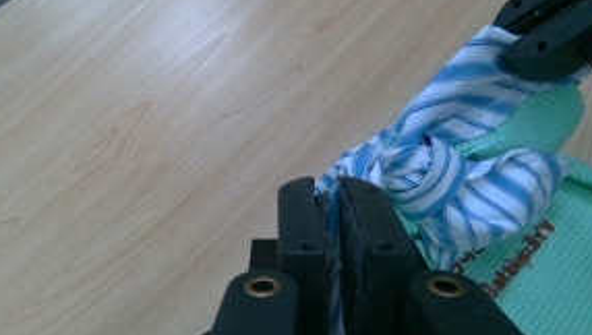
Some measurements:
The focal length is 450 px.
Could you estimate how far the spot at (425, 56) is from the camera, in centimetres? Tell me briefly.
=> In this image, the depth of the spot at (425, 56) is roughly 27.7cm.
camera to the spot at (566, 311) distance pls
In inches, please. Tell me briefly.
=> The camera is separated from the spot at (566, 311) by 7.1in.
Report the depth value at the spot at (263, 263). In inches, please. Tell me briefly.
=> From where the picture was taken, the spot at (263, 263) is about 3.4in away.
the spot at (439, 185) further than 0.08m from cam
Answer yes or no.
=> yes
